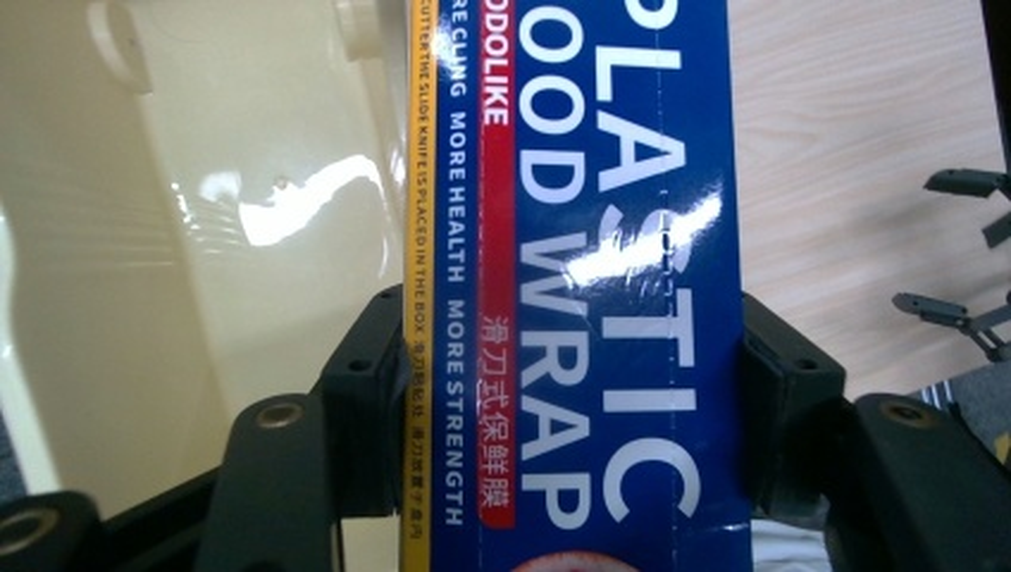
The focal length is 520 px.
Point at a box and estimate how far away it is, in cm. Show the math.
Pixel: (573, 327)
Opposite edges: (406, 286), (740, 286)
Apparent size = 740 - 406 = 334 px
True size: about 5.4 cm
Distance from the camera = focal length * true size / apparent size = 520 * 5.4 / 334 = 8.4 cm
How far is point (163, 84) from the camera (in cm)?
32.3
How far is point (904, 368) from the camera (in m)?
0.457
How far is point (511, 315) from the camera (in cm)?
8.1
